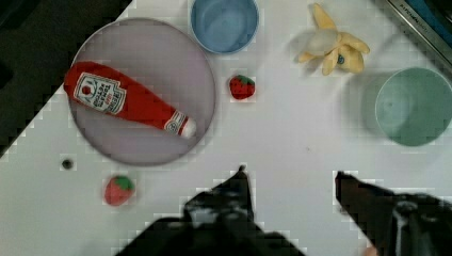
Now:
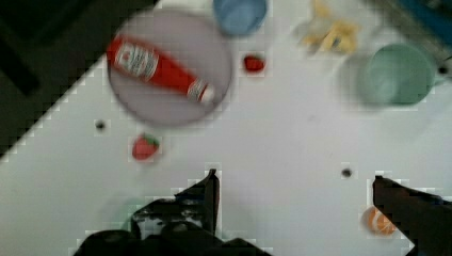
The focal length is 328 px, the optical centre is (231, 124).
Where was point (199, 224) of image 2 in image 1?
on the gripper
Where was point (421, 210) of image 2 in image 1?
on the gripper
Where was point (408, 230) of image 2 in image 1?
on the gripper
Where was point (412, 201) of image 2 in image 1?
on the gripper
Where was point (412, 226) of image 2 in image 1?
on the gripper
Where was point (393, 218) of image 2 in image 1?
on the gripper
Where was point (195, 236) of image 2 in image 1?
on the gripper
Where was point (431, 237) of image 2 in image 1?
on the gripper
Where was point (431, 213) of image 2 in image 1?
on the gripper
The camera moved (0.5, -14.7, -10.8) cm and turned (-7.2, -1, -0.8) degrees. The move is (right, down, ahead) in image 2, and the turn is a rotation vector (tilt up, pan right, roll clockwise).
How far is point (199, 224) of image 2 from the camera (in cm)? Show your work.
In image 1: it moves with the camera, so can't triangulate
Depth ≈ 10.9 cm
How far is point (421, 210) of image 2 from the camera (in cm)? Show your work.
In image 1: it moves with the camera, so can't triangulate
Depth ≈ 13.3 cm
